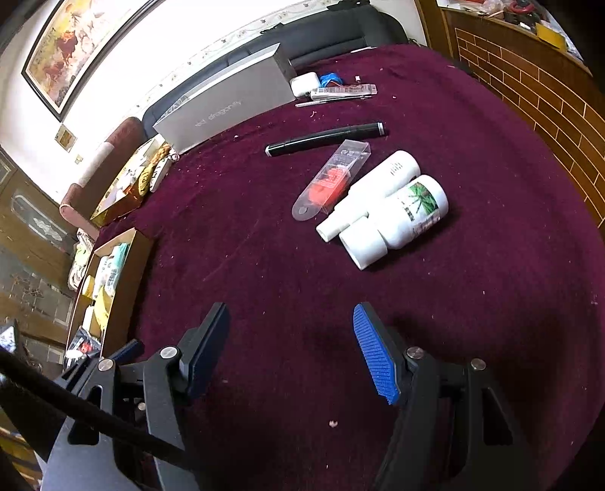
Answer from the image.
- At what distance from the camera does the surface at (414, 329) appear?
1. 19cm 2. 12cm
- 2
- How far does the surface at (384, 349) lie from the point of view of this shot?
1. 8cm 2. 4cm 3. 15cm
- 1
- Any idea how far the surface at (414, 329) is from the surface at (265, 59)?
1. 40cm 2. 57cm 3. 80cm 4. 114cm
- 1
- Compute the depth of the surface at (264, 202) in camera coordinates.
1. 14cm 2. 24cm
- 2
